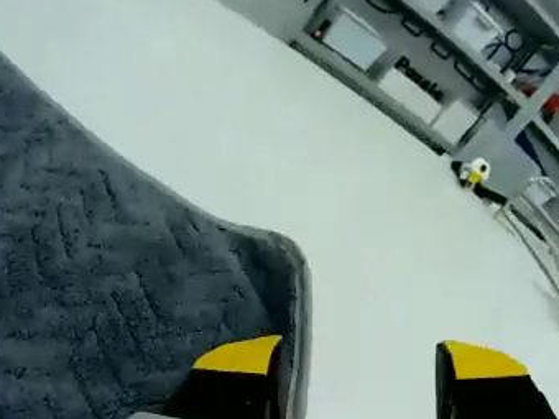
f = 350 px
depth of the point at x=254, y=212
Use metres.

about 0.25 m

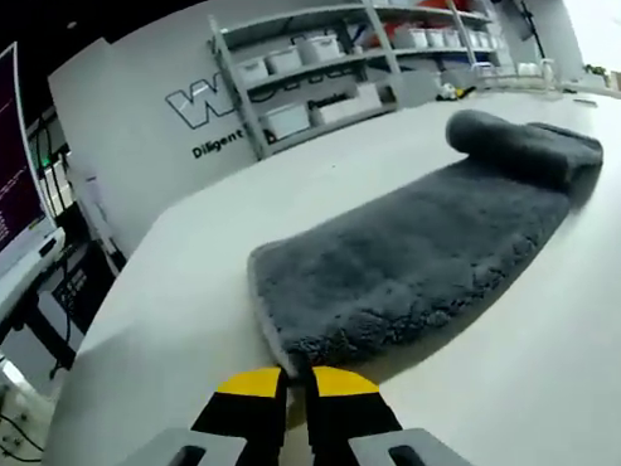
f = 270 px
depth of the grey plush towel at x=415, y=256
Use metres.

about 0.16 m

